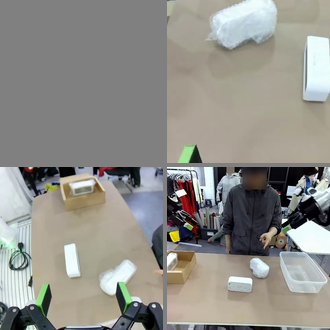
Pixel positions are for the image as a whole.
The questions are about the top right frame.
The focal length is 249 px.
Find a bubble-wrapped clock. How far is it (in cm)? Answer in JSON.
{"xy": [243, 21], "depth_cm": 54.9}
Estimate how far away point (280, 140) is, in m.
0.49
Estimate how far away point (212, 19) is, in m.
0.55
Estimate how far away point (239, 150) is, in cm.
47.7
